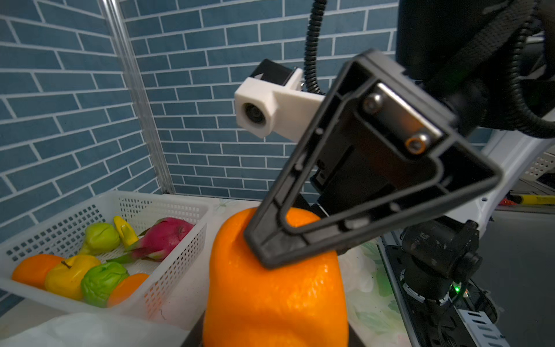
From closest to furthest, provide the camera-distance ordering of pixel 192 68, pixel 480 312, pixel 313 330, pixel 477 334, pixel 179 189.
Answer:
pixel 313 330, pixel 477 334, pixel 480 312, pixel 192 68, pixel 179 189

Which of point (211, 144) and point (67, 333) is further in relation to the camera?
point (211, 144)

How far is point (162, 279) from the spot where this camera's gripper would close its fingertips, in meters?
0.313

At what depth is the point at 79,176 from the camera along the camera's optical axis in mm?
502

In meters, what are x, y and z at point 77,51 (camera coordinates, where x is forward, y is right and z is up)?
(0.486, -0.479, 0.324)

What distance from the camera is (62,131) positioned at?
46.3 centimetres

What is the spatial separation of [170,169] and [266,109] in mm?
745

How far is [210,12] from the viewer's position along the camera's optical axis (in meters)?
0.507

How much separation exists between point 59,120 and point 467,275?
2.744ft

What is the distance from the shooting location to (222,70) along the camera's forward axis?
0.565 m

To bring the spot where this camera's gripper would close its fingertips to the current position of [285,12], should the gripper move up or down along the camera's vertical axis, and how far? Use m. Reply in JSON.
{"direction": "up", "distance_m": 0.454}

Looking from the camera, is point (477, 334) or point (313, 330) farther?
point (477, 334)

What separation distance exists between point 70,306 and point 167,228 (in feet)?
0.574

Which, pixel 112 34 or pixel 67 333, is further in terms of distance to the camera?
pixel 112 34

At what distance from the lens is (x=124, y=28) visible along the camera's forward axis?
0.564m

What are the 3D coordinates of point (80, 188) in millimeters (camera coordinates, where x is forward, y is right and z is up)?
(505, -493, 3)

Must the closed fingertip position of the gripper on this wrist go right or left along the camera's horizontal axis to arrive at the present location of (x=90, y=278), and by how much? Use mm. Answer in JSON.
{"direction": "left", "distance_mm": 312}

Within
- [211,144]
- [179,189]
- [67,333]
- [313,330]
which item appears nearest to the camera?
[313,330]

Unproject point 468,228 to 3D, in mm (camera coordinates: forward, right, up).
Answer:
(269, 275, -50)

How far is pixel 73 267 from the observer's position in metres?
0.360

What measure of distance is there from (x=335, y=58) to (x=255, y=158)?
1.145 ft

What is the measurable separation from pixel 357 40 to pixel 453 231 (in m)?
0.439

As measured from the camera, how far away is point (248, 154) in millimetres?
667

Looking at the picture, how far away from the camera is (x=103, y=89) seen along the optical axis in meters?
0.550

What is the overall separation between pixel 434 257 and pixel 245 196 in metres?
0.573

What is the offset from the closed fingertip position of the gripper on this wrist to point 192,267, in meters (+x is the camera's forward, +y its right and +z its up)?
(0.350, -0.175, -0.113)

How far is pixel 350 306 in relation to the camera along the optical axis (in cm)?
35.2
